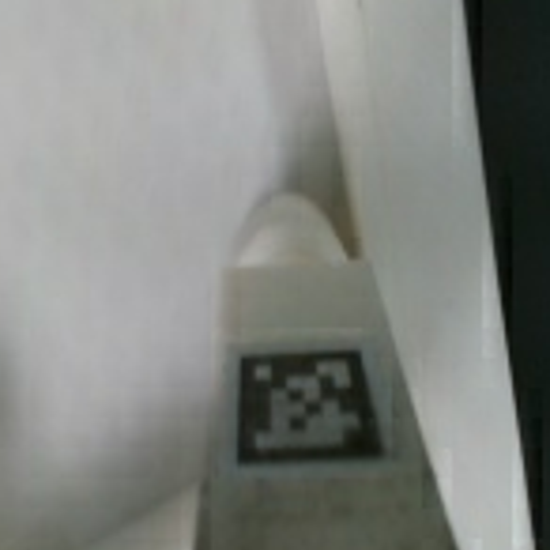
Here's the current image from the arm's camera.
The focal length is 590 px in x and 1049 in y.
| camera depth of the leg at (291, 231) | 0.139 m |
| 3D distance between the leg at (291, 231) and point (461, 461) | 0.049 m |
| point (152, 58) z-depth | 0.150 m |
